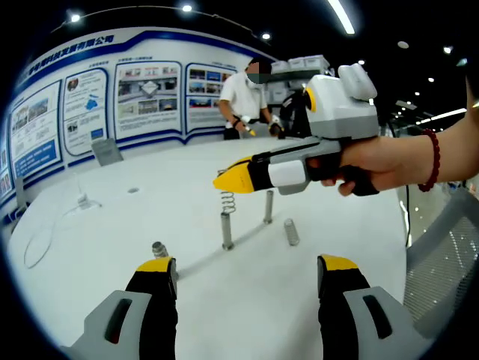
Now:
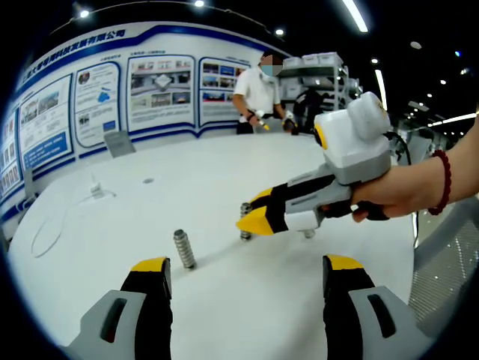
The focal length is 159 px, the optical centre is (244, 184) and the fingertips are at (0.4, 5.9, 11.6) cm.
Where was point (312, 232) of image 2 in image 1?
[296, 240]
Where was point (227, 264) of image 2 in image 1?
[213, 273]
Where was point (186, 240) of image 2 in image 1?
[165, 252]
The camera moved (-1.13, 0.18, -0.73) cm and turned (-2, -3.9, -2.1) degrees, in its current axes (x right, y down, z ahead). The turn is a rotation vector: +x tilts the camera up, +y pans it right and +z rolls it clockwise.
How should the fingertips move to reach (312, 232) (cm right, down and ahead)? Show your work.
Same point in image 1: (296, 240)
Lens distortion: small
Corrected for the turn = (296, 240) rotated by (2, 3.9, 2.1) degrees = (306, 237)
Shift in x = 306 - 312 = -6 px, too small to triangulate
Estimated depth: about 22.0 cm
Right of the camera: about 10.5 cm
Down from the camera: about 7.5 cm
From the fingertips = (right, down, depth) - fingertips = (10.5, 7.5, 22.0) - (0.4, 5.9, 11.6) = (10.1, 1.6, 10.4) cm
Between the fingers? no
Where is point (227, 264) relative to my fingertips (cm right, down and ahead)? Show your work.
Same point in image 1: (213, 273)
Lens distortion: too large to triangulate
Estimated depth: about 17.9 cm
Right of the camera: about -2.0 cm
Down from the camera: about 10.0 cm
From the fingertips = (right, down, depth) - fingertips = (-2.0, 10.0, 17.9) - (0.4, 5.9, 11.6) = (-2.4, 4.1, 6.3) cm
Between the fingers? no
